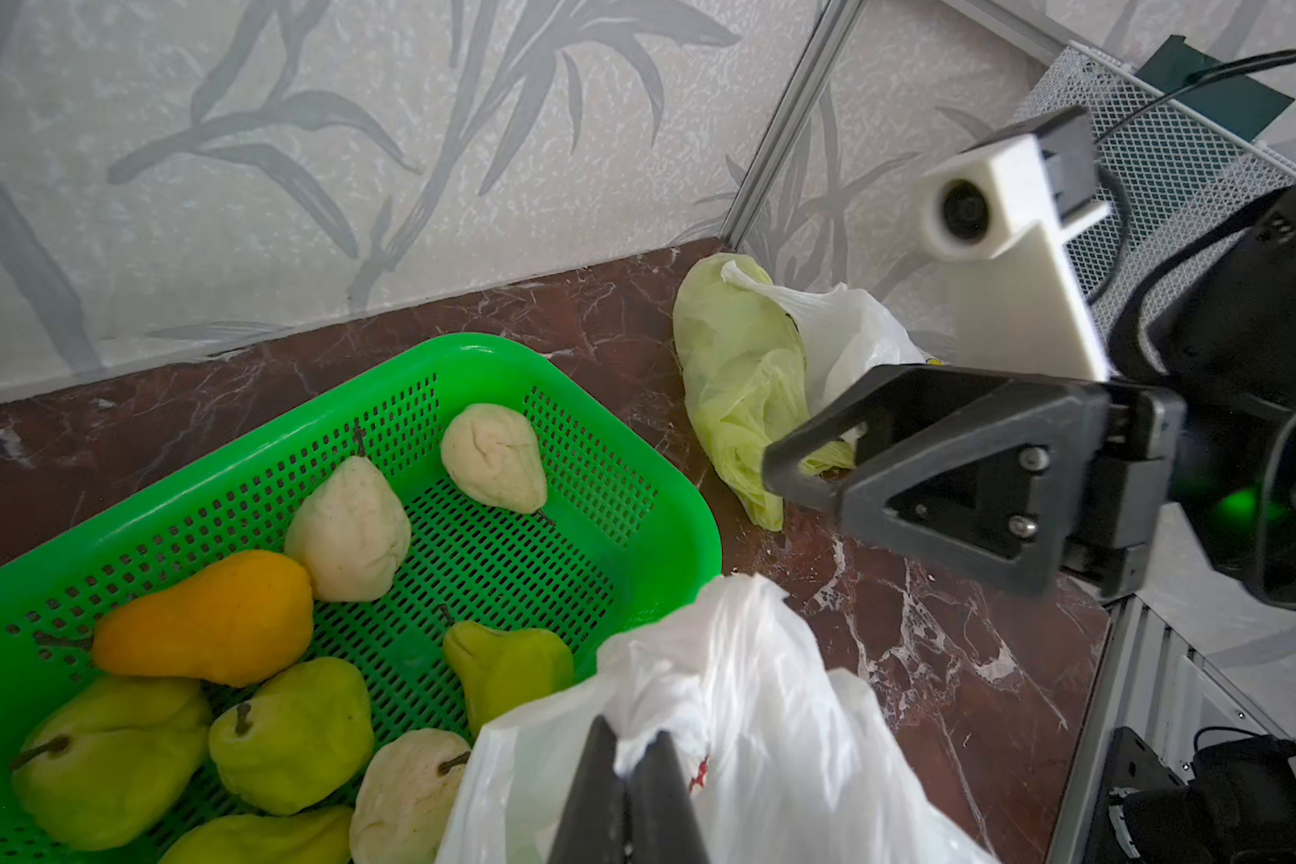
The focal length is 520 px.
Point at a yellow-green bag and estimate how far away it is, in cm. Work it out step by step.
Location: (739, 348)
Endpoints: (686, 402), (804, 382)
Apparent size = √((804 - 686)² + (402 - 382)²) = 120 px
Actual size ≈ 12.7 cm
Distance from the camera = focal length · actual size / apparent size = 520 · 12.7 / 120 = 55.0 cm
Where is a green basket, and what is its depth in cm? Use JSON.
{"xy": [589, 568], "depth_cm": 42.9}
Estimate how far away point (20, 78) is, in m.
0.292
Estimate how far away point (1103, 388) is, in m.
0.171
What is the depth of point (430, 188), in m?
0.498
